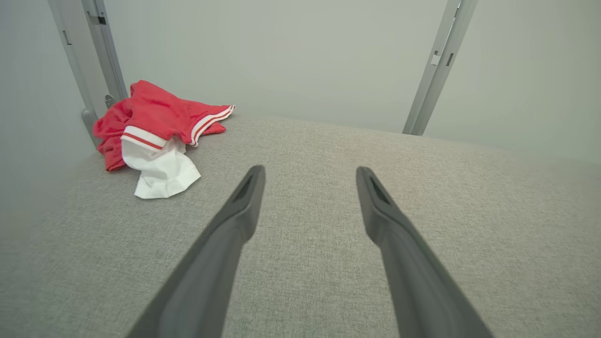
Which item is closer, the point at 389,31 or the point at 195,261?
the point at 195,261

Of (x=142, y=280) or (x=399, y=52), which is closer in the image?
(x=142, y=280)

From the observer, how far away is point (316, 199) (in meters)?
0.26

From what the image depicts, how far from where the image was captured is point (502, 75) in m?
0.64

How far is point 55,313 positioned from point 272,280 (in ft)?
0.53

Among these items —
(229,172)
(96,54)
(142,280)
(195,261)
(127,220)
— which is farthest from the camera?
(96,54)

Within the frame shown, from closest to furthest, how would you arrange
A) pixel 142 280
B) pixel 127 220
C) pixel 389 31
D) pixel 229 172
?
pixel 142 280 < pixel 127 220 < pixel 229 172 < pixel 389 31

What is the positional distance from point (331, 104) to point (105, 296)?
27.16 inches

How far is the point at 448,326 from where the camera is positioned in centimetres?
4.9

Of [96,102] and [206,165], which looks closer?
[206,165]

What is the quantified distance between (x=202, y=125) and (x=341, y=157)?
0.749 ft

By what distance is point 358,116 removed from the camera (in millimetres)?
752

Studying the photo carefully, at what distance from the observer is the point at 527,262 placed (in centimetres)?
21.4

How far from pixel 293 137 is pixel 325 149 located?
6.3 cm

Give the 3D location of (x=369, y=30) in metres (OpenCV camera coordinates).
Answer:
(0.191, -0.358, 0.620)

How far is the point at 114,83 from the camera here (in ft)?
2.52

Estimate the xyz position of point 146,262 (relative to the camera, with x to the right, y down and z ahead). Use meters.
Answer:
(-0.130, 0.086, 0.190)

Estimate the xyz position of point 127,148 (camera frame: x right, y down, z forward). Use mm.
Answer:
(-197, -15, 259)

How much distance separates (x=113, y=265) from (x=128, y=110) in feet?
0.85

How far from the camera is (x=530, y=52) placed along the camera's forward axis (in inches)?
23.58

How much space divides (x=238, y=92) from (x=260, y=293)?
68.6 centimetres

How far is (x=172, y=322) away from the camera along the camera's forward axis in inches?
1.97

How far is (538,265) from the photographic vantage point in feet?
0.69
